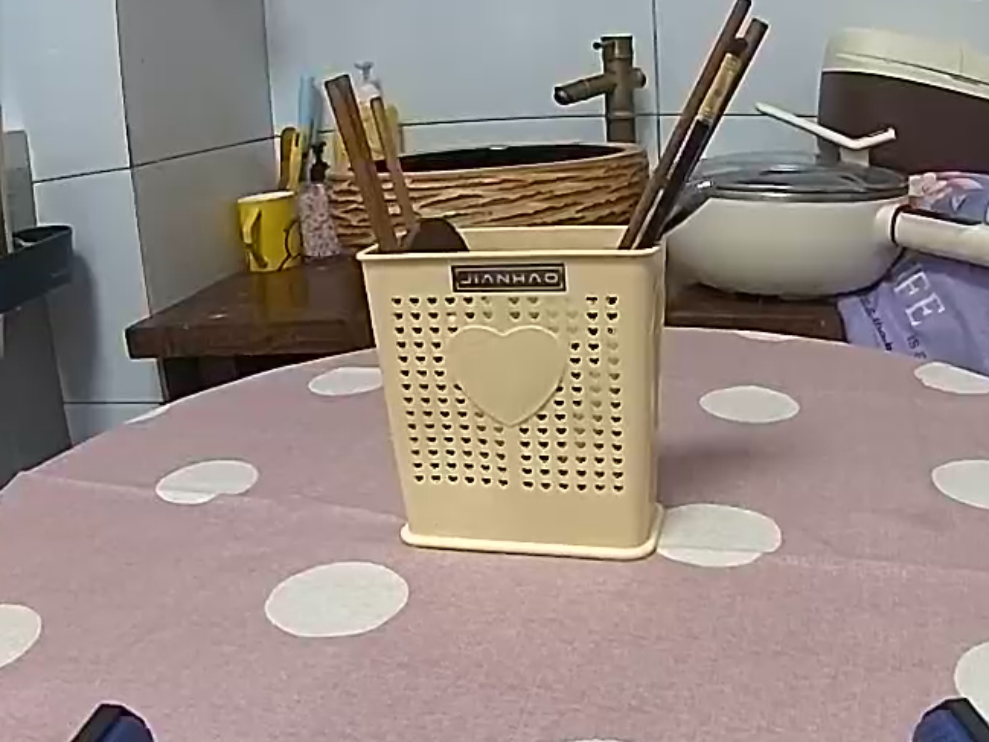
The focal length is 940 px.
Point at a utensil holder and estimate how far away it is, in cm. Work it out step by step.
Pixel: (517, 352)
Edge pixels: (384, 393), (657, 393)
Size in the image = 657 - 384 = 273 px
Real size ≈ 13.4 cm
Depth = focal length × real size / size in the image = 940 × 13.4 / 273 = 46.1 cm
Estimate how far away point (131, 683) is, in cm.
37.9
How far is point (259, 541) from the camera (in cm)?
50.6
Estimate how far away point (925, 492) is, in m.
0.509
